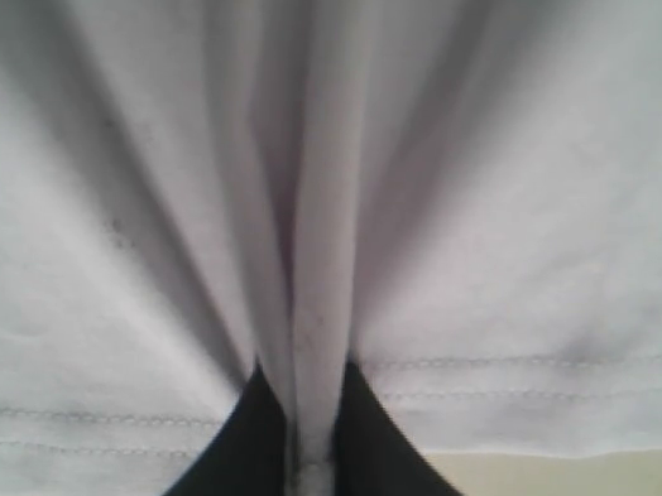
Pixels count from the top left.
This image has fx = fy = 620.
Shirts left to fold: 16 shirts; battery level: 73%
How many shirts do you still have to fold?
I still have 16 shirts to fold.
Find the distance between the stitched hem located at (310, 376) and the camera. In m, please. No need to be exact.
0.11
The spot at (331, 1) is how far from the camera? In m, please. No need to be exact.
0.10
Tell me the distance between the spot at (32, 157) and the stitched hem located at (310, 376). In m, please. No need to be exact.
0.06
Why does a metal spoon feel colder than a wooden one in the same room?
Metal conducts heat away from the skin faster than wood does.
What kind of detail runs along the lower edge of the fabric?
Two parallel rows of stitching
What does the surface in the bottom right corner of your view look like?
Plain and pale beige
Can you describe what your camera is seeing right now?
A close-up of pale fabric bunched into folds between two dark gripper fingertips, with a stitched edge running across the lower part.
